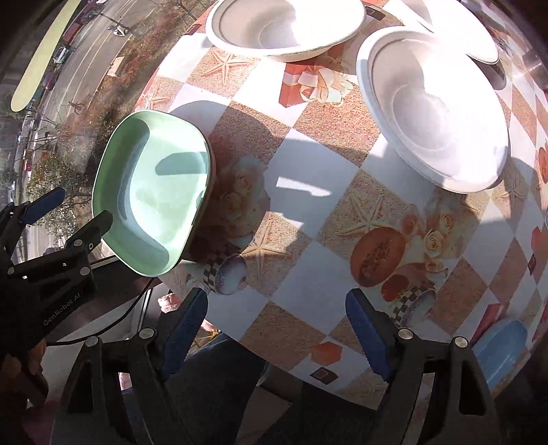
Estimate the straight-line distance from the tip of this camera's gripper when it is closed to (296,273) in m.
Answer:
0.05

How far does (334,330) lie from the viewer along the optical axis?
0.588ft

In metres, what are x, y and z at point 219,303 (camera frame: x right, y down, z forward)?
(-0.059, 0.073, 0.203)

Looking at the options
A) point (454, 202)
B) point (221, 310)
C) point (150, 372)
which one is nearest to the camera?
point (150, 372)

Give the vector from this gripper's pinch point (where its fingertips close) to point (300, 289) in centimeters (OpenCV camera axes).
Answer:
(2.0, 1.3, 5.0)

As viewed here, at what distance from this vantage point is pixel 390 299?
0.530 feet

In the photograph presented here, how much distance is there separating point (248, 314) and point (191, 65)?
27.4cm

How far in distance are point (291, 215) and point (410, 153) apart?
0.336ft

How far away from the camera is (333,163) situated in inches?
6.15

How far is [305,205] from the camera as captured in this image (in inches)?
6.57

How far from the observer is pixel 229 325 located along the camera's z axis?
205 millimetres

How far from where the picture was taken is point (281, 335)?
0.634ft

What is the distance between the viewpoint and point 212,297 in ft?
0.67

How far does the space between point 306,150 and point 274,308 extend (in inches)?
5.62

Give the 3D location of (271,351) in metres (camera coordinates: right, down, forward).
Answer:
(-0.005, 0.126, 0.200)

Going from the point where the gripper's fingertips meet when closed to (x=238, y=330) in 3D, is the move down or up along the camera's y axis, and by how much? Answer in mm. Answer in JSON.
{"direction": "down", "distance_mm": 66}

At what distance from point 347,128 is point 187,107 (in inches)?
6.12

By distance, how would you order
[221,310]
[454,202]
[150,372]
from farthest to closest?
[221,310]
[454,202]
[150,372]

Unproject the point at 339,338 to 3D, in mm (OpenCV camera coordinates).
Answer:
(60, 101, 179)

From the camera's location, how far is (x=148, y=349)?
58 millimetres

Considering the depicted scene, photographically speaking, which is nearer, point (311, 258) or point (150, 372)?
point (150, 372)

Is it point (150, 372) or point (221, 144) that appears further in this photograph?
point (221, 144)

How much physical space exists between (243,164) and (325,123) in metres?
0.08

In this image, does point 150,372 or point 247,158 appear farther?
point 247,158

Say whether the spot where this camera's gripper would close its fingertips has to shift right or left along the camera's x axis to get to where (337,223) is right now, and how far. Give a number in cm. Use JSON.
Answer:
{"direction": "right", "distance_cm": 4.8}

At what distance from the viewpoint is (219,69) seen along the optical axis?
0.16 metres
